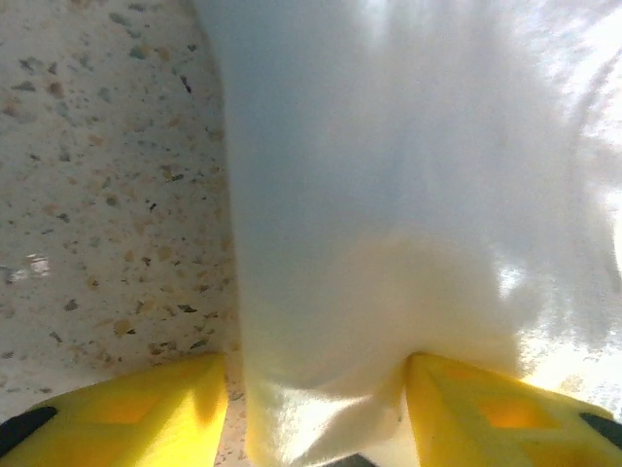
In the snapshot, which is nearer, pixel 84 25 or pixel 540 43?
pixel 84 25

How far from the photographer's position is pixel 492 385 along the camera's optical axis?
72 mm

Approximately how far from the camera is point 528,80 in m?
0.091

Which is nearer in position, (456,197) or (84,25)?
(84,25)

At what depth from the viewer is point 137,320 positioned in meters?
0.080

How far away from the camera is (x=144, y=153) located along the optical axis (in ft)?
0.232

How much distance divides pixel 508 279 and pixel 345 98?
0.069m

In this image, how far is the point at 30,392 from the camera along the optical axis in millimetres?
78

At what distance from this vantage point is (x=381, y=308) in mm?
96

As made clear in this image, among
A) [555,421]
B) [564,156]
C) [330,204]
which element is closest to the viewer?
[555,421]

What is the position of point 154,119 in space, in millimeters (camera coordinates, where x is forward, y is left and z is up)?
(69, 29, 21)

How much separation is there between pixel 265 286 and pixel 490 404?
2.00 inches

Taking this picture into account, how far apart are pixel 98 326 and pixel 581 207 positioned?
13.3cm

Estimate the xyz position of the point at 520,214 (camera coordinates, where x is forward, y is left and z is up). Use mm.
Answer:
(104, -58, 5)

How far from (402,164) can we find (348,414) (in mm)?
69

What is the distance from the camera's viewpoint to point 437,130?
0.087 meters

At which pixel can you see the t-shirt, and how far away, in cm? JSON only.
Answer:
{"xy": [389, 195], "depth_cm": 8.6}

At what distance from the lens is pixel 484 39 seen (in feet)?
0.276
